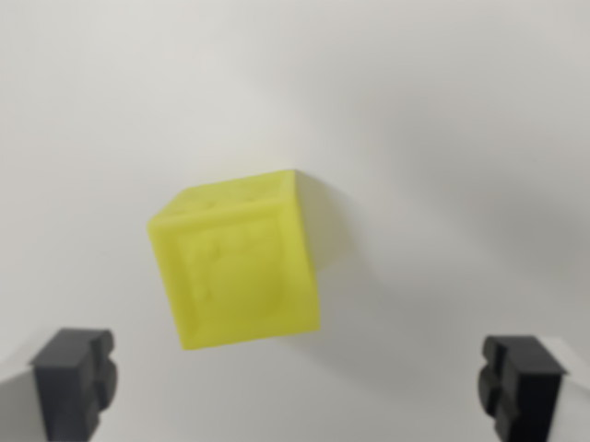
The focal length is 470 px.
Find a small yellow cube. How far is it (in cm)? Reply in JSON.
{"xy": [228, 239], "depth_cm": 16.8}
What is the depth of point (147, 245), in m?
0.219
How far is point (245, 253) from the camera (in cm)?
17.0
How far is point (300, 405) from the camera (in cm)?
24.4
